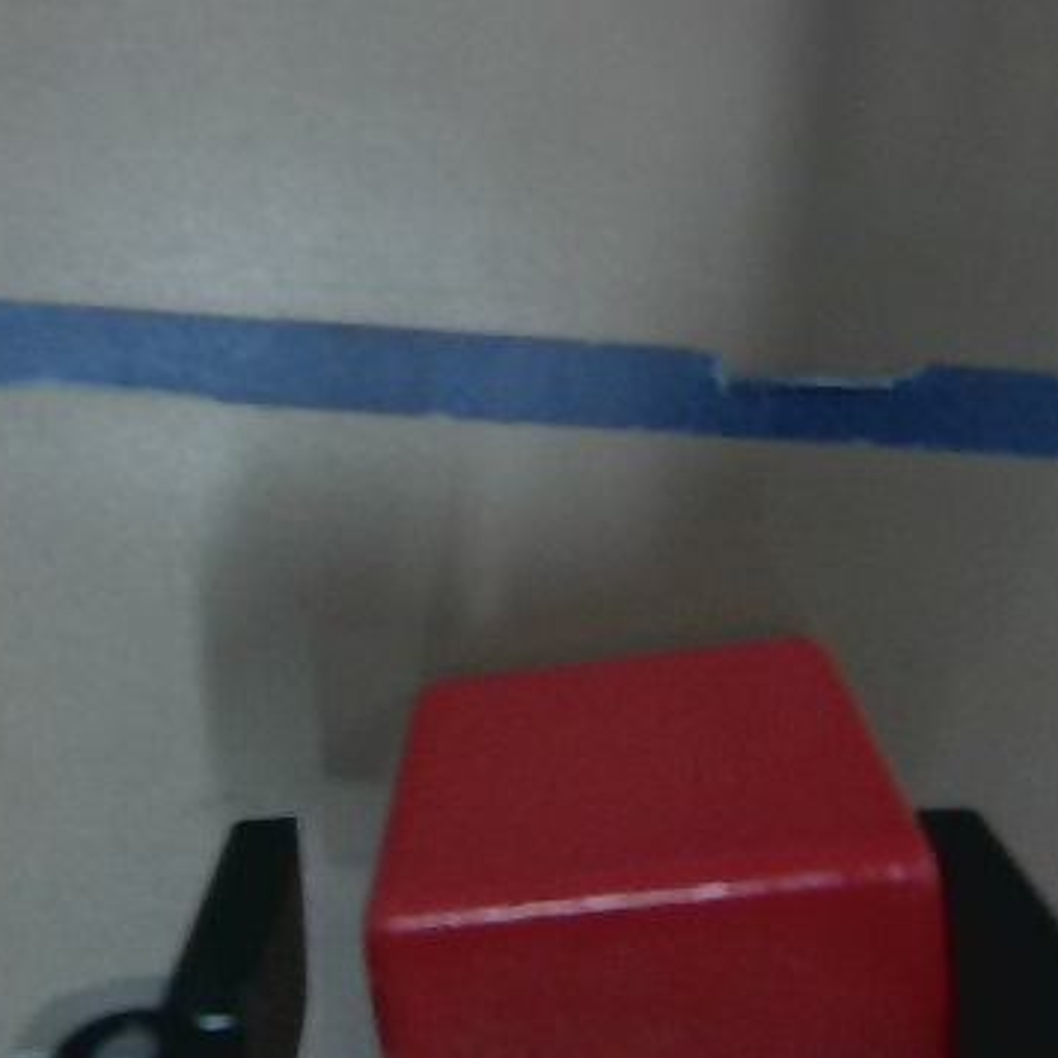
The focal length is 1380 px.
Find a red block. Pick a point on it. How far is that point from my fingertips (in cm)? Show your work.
Where the fingertips would meet: at (599, 877), depth ≈ 16.0 cm
Red block: at (649, 881), depth ≈ 11.4 cm
Ahead = object depth - fingertip depth = 11.4 - 16.0 = -4.6 cm
Right of the fingertips ≈ 0.1 cm
Down from the fingertips ≈ -1.6 cm
Total distance = √(ahead² + right² + down²) = √((-4.6)² + 0.1² + (-1.6)²) = 4.9 cm
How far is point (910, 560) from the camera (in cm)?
15.8
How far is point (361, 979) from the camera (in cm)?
17.1
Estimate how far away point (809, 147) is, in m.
0.15
